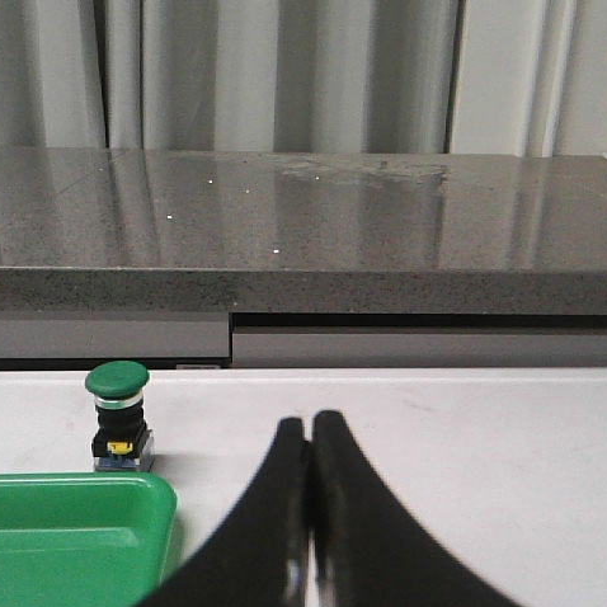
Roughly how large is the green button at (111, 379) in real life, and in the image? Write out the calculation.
True span ≈ 3.7 cm
Edge pixels: (86, 379), (147, 379)
Span in pixels = 147 - 86 = 61 px
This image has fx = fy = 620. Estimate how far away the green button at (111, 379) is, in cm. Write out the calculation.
Depth = focal length · true span / span in pixels = 620 · 3.7 / 61 = 37.6 cm
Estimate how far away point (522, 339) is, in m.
0.57
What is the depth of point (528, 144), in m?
1.10
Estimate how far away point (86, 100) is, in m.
1.09
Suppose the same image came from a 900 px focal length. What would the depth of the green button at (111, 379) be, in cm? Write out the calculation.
Depth = focal length · true span / span in pixels = 900 · 3.7 / 61 = 54.6 cm
